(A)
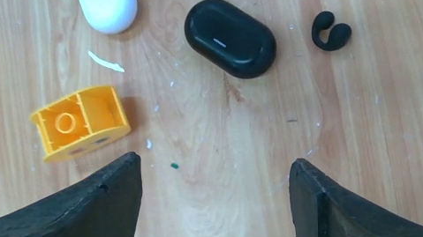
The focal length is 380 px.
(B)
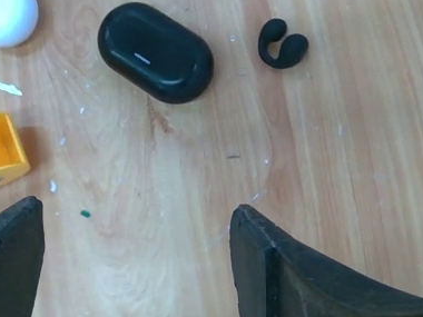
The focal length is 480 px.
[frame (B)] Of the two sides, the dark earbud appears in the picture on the right.
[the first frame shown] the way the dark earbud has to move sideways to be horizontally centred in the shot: left.
